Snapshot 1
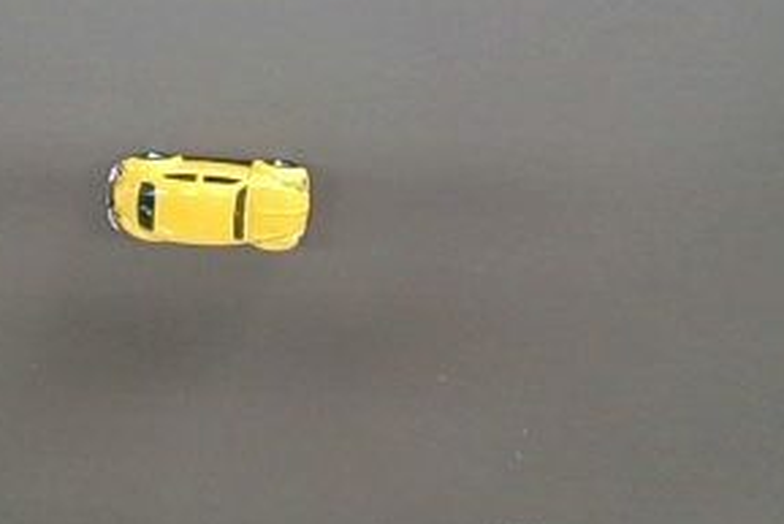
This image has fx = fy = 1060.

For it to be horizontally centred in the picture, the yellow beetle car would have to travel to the right.
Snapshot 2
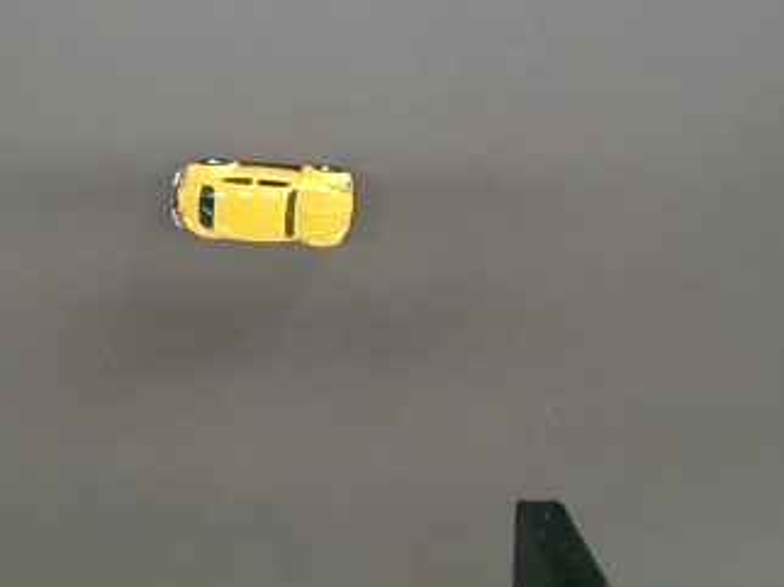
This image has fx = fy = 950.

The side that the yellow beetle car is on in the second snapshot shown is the left.
